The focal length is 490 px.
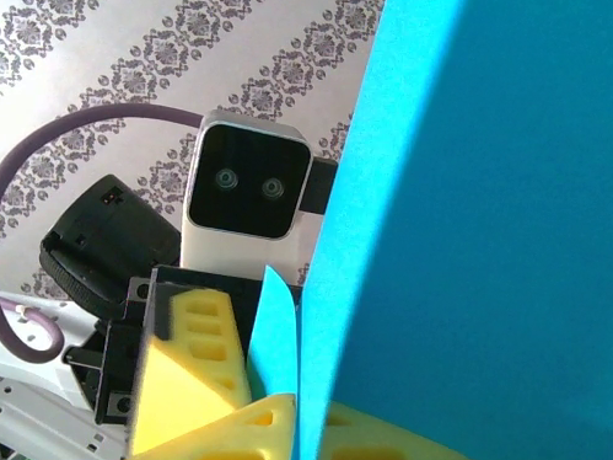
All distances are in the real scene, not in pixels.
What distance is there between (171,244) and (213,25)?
1.631 ft

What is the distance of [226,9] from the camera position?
664mm

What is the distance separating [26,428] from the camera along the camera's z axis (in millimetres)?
400

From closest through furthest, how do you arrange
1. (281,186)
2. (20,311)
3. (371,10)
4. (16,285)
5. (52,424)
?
(281,186)
(20,311)
(52,424)
(16,285)
(371,10)

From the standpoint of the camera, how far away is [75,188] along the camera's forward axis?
0.629m

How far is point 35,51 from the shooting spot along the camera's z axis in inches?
24.49

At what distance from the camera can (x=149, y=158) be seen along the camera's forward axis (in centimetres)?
64.0

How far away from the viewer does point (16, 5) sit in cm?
60.6

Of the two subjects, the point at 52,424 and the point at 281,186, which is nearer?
the point at 281,186

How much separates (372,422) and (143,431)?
0.075 meters

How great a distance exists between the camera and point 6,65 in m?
0.617

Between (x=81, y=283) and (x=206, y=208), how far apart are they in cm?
10.8

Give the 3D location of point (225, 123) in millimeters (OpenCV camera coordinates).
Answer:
(-30, -39, 176)

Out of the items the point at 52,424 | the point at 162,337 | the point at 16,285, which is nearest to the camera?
the point at 162,337

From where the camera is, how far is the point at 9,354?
32.4cm

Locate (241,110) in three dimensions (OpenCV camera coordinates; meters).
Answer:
(-0.093, -0.171, 0.692)

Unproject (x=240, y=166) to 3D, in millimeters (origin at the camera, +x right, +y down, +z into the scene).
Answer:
(-25, -24, 183)

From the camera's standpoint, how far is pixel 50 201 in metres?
0.625

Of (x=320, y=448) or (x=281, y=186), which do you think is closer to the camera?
(x=320, y=448)

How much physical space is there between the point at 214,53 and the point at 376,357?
26.21 inches

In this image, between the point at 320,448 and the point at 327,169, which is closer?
the point at 320,448

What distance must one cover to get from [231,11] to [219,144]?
56.2cm

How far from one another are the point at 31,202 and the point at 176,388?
60.4 centimetres
